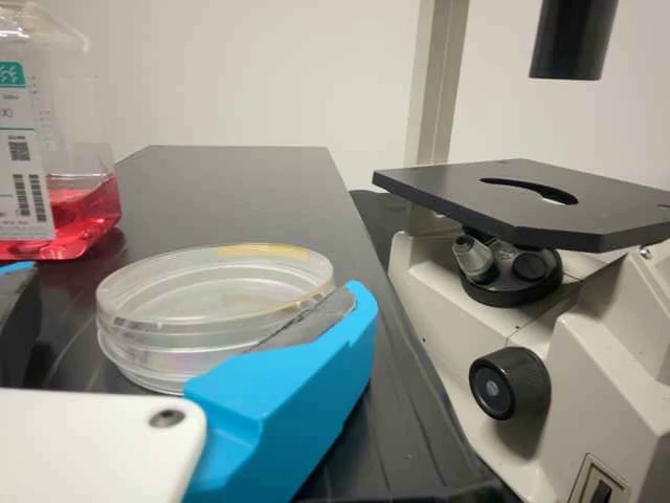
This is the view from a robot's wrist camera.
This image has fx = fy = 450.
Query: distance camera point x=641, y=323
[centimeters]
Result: approx. 26.5 cm
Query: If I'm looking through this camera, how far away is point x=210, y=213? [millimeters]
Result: approx. 366 mm
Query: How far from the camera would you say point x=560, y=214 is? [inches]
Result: approx. 11.6 in
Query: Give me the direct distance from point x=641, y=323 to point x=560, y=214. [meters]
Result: approx. 0.078 m
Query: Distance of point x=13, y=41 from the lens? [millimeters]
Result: approx. 223 mm
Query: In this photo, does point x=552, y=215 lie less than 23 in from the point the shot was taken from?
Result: yes
